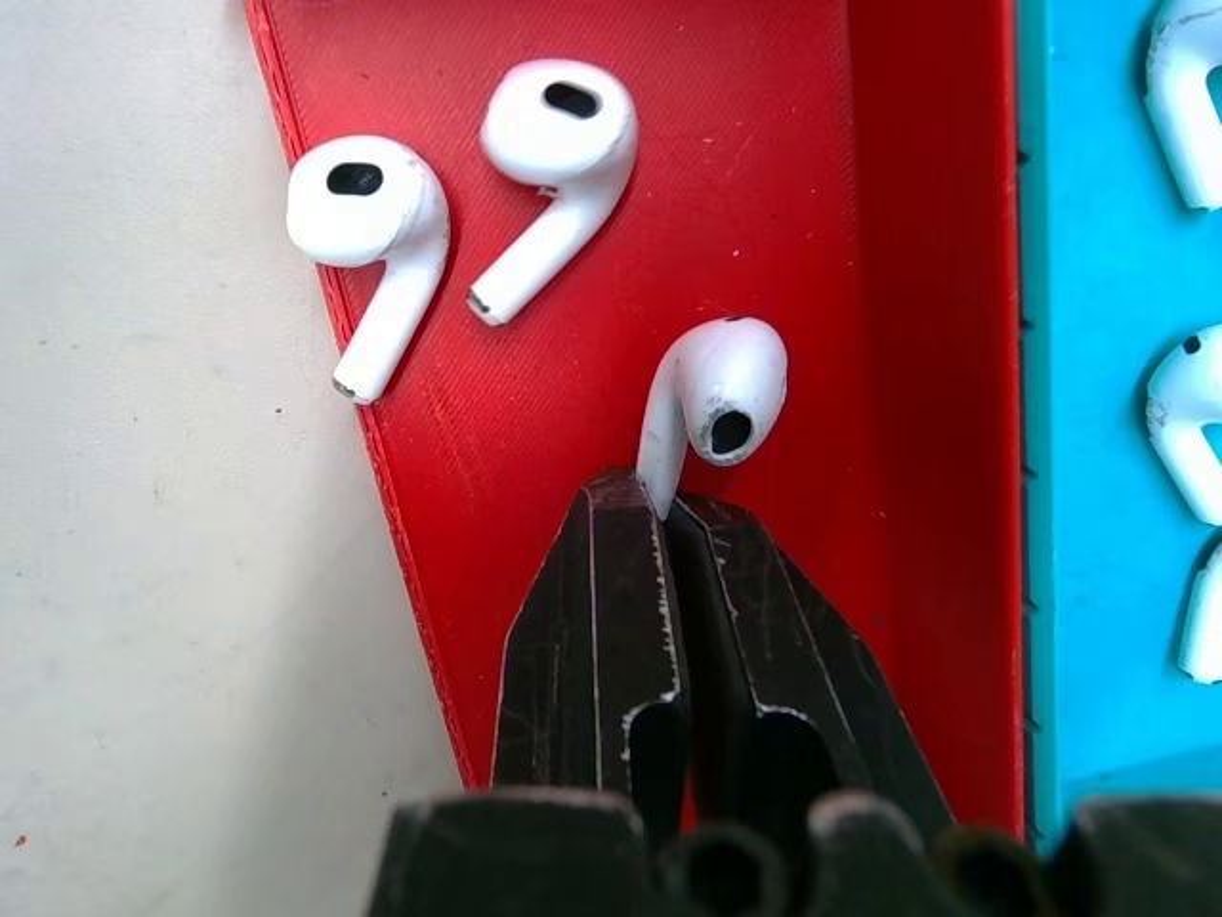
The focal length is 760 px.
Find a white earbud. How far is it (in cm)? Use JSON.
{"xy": [558, 132], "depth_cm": 8.2}
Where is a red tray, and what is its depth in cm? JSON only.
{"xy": [821, 190], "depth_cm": 9.8}
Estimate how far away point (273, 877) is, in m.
0.111
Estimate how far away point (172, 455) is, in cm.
9.5
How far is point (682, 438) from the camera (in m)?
0.092
